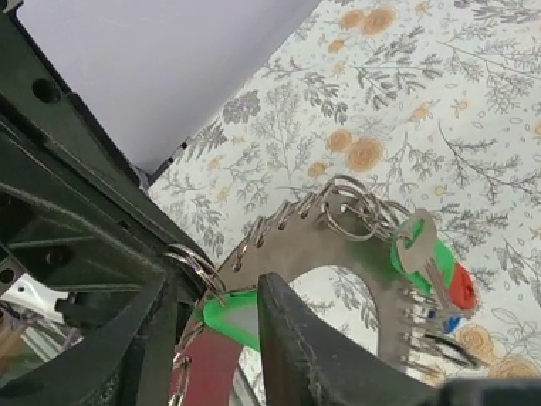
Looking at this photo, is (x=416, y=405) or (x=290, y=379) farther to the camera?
(x=290, y=379)

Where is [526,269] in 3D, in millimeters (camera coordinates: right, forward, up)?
(192, 435, -50)

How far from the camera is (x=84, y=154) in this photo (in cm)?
17.2

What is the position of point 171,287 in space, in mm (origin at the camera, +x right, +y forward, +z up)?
(-24, 130, -20)

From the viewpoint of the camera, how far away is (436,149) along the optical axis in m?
0.531

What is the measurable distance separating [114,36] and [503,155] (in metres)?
0.492

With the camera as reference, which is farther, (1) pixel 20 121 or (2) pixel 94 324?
(2) pixel 94 324

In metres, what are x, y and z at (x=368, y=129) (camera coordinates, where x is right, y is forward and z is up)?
(0.101, 0.591, 0.076)

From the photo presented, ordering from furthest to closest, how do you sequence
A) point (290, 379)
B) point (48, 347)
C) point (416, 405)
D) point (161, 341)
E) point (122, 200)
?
point (48, 347), point (122, 200), point (161, 341), point (290, 379), point (416, 405)

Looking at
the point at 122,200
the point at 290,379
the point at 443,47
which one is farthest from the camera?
the point at 443,47

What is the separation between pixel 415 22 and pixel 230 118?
256 mm

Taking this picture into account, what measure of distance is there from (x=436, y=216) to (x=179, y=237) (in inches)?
14.69

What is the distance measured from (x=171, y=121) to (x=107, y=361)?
76.4 cm

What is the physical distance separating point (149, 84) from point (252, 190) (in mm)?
246

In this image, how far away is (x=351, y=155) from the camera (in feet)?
1.932

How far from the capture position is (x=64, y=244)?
20.0cm

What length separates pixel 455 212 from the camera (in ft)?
1.610

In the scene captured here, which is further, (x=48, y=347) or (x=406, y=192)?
(x=48, y=347)

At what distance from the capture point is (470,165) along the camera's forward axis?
0.503m

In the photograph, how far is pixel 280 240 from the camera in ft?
0.639

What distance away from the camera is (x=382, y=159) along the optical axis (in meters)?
0.562

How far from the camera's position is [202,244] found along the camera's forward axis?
2.170ft

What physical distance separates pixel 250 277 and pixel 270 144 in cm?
50.0
